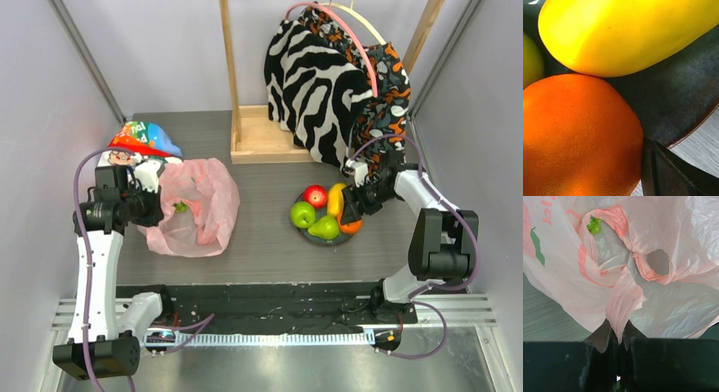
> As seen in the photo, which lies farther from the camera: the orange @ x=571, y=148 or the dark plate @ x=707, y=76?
As for the orange @ x=571, y=148 and the dark plate @ x=707, y=76, the farther away is the dark plate.
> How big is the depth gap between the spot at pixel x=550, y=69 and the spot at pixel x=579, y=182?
From the viewpoint, the spot at pixel x=550, y=69 is farther than the spot at pixel x=579, y=182 by approximately 6.8 cm.
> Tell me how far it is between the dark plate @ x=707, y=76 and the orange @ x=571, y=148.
The distance of the dark plate @ x=707, y=76 from the orange @ x=571, y=148 is about 7.9 cm.
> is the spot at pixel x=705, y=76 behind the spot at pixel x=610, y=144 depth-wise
yes
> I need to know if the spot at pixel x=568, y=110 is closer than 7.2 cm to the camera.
no
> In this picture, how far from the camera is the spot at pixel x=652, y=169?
Along the camera's viewing axis, the spot at pixel x=652, y=169 is 13.2 cm out.
